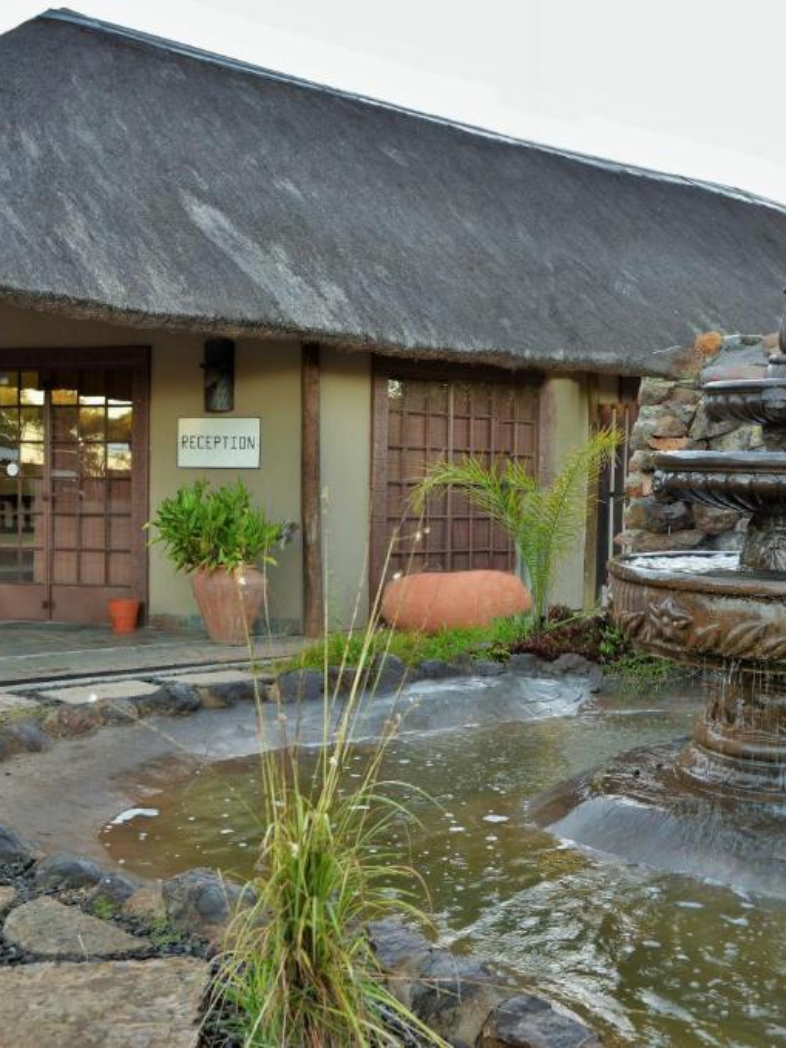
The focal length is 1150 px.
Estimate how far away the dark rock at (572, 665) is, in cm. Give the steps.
Opposite edges: (549, 664), (596, 665)
Real size ≈ 24.3 cm
Apparent size = √((596 - 549)² + (665 - 664)²) = 47 px
Distance = focal length · real size / apparent size = 1150 · 24.3 / 47 = 594.6 cm
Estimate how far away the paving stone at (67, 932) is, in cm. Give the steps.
Opposite edges: (14, 908), (140, 954)
Real size ≈ 29.3 cm
Apparent size = √((140 - 14)² + (954 - 908)²) = 134 px
Distance = focal length · real size / apparent size = 1150 · 29.3 / 134 = 251.5 cm
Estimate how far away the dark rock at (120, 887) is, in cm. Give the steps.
Opposite edges: (98, 880), (148, 896)
Real size ≈ 12.6 cm
Apparent size = √((148 - 98)² + (896 - 880)²) = 52 px
Distance = focal length · real size / apparent size = 1150 · 12.6 / 52 = 278.7 cm
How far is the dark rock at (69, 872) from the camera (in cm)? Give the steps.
Opposite edges: (33, 873), (104, 873)
Real size ≈ 17.5 cm
Apparent size = 104 - 33 = 71 px
Distance = focal length · real size / apparent size = 1150 · 17.5 / 71 = 283.5 cm
